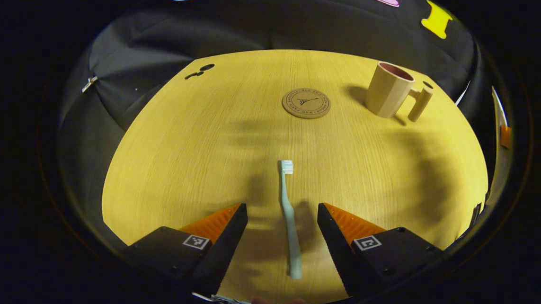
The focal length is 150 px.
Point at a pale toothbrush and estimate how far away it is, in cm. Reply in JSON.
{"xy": [285, 163], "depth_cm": 20.2}
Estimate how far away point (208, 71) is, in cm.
41.0
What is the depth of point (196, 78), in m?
0.385
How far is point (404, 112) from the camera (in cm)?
26.8
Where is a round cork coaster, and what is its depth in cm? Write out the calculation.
Location: (306, 102)
Endpoints: (282, 103), (330, 103)
Size in the image = 330 - 282 = 48 px
Physical size ≈ 9.4 cm
Distance from the camera = focal length · physical size / size in the image = 150 · 9.4 / 48 = 29.4 cm
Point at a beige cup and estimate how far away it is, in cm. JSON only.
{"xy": [390, 87], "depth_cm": 19.9}
